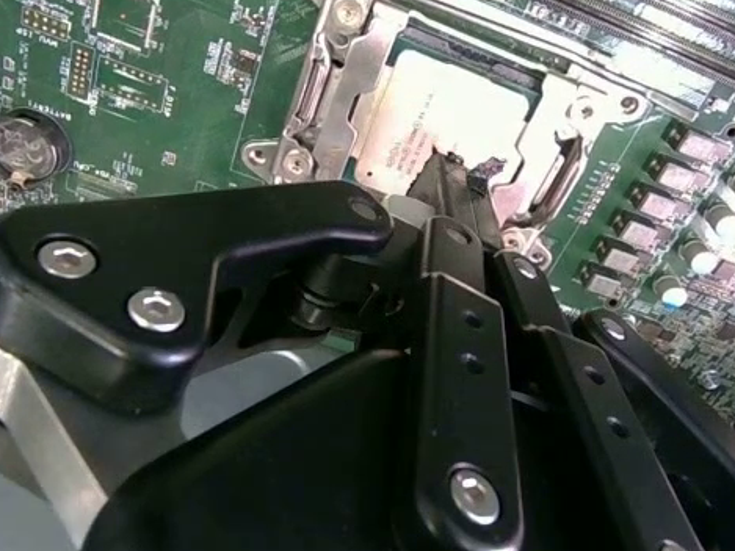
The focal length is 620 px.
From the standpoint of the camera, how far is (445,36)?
0.159 meters

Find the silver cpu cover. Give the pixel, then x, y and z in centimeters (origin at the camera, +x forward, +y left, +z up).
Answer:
(323, 96), at (17.0, 1.2, 5.0)

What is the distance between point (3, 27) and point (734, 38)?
200 mm

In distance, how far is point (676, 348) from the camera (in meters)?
0.216

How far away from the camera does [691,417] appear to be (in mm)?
99

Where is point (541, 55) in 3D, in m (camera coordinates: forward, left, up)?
(0.161, -0.047, 0.059)

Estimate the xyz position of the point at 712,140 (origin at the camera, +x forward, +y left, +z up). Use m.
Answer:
(0.166, -0.097, 0.038)

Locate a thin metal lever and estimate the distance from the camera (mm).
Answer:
(555, 172), 177 mm

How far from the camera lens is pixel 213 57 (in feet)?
0.566

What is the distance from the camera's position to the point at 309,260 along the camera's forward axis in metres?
0.105

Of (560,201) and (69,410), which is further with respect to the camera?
(560,201)

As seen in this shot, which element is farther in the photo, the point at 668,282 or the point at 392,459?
the point at 668,282

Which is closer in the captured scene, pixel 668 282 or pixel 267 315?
pixel 267 315

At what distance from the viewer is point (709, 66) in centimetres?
15.9

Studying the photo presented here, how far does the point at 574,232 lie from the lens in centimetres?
19.3

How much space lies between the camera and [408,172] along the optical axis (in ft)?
0.583

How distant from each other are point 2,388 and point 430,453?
52 mm

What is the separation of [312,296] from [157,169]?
0.108m

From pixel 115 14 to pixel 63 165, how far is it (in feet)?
0.170
